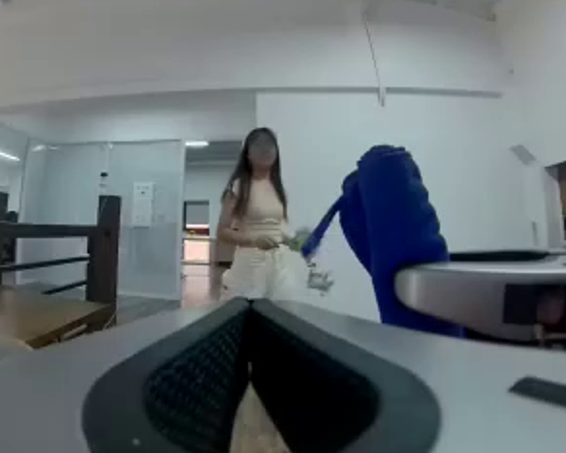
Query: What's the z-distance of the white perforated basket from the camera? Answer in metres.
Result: Not in the image.
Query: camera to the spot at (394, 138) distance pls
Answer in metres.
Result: 2.21
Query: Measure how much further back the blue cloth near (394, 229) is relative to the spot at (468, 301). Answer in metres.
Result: 0.04
